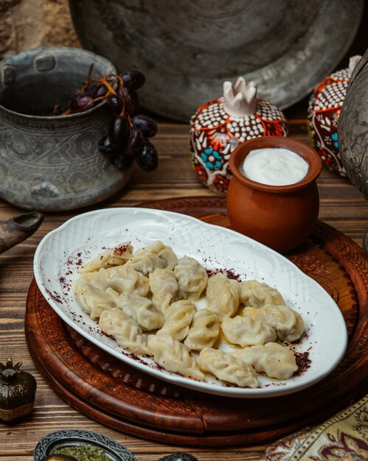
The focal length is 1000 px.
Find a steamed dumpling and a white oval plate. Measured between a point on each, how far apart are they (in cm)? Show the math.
Steamed dumpling: pixel (269, 359), depth: about 86.4 cm
White oval plate: pixel (211, 256), depth: about 101.7 cm
Gap in the image plane: about 9.7 cm
Depth gap = 101.7 - 86.4 = 15.3 cm
Straight-line distance = sqrt(gap in the image plane^2 + depth gap^2) = sqrt(9.7^2 + 15.3^2) = 18.1 cm
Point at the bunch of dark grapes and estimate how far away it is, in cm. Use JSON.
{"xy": [122, 120], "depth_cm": 109.8}
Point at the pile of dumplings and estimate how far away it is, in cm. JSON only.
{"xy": [176, 320], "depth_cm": 91.5}
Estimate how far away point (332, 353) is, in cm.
87.7
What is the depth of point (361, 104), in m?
0.932
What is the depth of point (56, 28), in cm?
133.9
